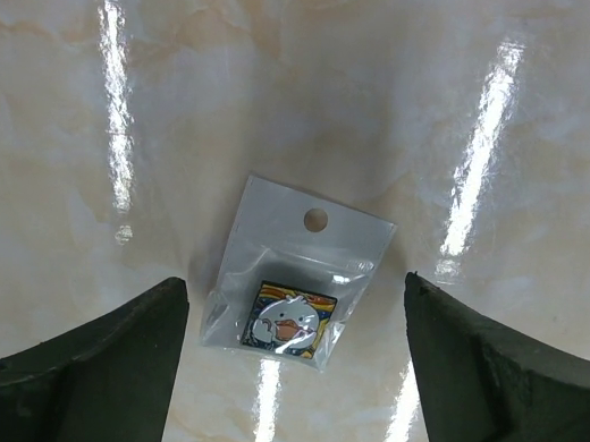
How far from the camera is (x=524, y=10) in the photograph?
120 millimetres

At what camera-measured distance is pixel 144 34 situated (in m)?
0.126

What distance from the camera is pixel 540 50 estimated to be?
12.4cm

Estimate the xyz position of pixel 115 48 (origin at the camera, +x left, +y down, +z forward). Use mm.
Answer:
(52, -50, 127)

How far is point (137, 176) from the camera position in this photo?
0.142 metres

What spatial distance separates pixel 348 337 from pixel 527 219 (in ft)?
0.242

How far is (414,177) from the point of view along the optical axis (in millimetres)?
140

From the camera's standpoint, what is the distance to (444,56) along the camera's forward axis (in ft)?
0.411

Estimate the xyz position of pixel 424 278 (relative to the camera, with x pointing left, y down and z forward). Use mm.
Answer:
(-45, 20, 154)

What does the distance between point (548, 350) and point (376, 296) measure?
0.248ft

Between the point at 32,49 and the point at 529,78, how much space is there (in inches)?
5.66

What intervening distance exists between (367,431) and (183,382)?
0.079 m

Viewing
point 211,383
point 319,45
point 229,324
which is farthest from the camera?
point 211,383

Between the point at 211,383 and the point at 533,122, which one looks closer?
the point at 533,122

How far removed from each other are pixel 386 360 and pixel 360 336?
0.016m

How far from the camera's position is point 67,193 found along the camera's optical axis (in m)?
0.145

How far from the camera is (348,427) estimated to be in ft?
0.603

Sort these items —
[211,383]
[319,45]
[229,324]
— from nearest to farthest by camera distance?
[319,45], [229,324], [211,383]

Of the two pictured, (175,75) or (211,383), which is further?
(211,383)

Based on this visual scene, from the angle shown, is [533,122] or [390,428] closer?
[533,122]

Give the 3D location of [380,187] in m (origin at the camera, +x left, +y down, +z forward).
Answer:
(-0.027, -0.011, 0.141)

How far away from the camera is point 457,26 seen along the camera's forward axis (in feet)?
0.402
